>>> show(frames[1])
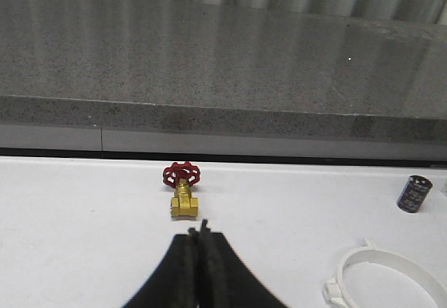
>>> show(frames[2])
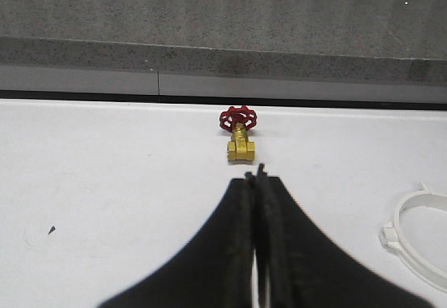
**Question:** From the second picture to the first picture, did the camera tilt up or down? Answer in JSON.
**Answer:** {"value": "up"}

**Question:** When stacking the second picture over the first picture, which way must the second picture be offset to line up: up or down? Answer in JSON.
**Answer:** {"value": "down"}

